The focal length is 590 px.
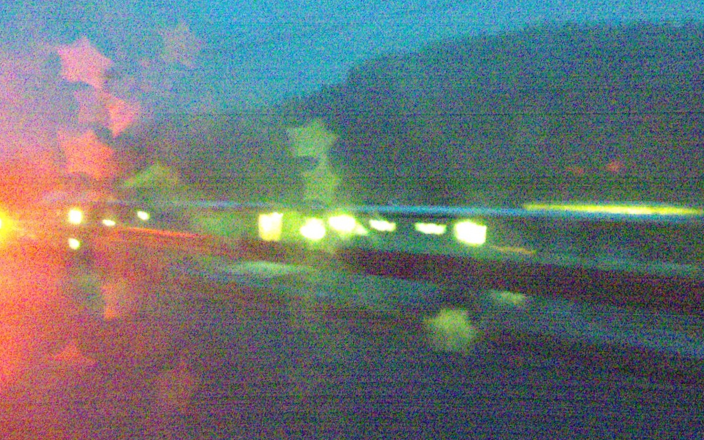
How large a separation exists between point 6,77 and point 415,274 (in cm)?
3505

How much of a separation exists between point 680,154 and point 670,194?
1.31 metres

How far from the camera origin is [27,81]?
3381mm

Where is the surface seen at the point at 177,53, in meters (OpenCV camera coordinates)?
(-0.90, -0.83, 2.98)

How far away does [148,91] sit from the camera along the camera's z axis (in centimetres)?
334

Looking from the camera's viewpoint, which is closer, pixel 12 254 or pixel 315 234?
pixel 12 254

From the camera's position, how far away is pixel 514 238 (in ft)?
108

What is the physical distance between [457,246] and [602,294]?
884cm

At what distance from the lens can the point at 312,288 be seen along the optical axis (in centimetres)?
4465

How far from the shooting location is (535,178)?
21.1 meters

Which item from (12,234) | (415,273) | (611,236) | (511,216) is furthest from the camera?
(415,273)

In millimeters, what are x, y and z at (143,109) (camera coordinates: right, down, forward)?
(-1154, -597, 3237)

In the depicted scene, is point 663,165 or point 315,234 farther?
point 315,234

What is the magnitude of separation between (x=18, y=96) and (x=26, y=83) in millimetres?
345

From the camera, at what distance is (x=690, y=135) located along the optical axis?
18092mm

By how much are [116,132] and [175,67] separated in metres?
0.88

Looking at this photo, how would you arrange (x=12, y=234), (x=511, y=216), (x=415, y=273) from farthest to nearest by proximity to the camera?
(x=415, y=273)
(x=511, y=216)
(x=12, y=234)

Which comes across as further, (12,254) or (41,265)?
(41,265)

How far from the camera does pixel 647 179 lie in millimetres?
18743

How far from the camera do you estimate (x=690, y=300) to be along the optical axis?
87.3 ft

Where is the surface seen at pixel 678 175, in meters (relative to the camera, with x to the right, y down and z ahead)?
(10.01, -1.33, 17.86)

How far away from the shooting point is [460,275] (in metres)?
35.3

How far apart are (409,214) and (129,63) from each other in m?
36.7
